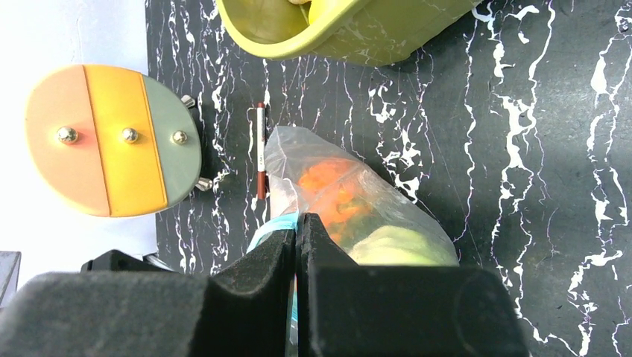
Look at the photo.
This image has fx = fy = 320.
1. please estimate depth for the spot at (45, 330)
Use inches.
About 1 in
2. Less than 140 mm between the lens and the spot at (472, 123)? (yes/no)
No
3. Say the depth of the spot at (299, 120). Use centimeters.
About 43 cm
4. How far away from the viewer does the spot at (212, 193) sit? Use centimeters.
About 58 cm
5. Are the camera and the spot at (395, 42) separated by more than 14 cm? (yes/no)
Yes
